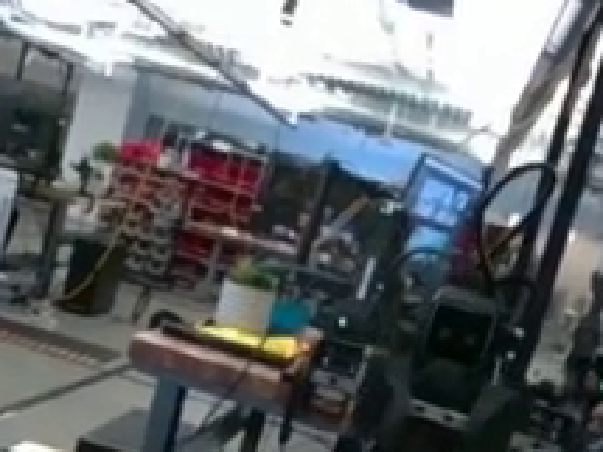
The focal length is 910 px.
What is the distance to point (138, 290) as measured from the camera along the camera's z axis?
6.03m

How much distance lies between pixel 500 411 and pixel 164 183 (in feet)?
17.58

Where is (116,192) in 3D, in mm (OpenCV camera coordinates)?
(-1187, -202, 5893)

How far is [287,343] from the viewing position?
7.063ft

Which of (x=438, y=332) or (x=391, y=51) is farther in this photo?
(x=391, y=51)

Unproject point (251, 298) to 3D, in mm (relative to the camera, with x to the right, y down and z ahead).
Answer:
(-126, 185, 2258)

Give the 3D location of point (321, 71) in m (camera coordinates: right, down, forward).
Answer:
(0.118, -0.923, 5.696)

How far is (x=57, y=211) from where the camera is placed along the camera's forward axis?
19.205 feet

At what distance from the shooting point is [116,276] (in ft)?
19.47

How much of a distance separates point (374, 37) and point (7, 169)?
237.1 cm

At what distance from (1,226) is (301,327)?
3720 millimetres

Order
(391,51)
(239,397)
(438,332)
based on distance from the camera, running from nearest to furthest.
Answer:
(438,332)
(239,397)
(391,51)

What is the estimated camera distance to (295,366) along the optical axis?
1869mm

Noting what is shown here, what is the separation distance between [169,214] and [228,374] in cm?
407.9

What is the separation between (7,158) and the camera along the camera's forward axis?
5842 millimetres

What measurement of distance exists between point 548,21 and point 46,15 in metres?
3.07

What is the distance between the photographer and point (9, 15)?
5.91m

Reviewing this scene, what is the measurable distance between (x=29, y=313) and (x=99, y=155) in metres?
1.14

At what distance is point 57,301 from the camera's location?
19.986 ft

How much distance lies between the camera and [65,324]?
5886 millimetres

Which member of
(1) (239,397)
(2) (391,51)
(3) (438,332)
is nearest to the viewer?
(3) (438,332)

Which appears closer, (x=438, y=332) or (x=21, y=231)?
(x=438, y=332)
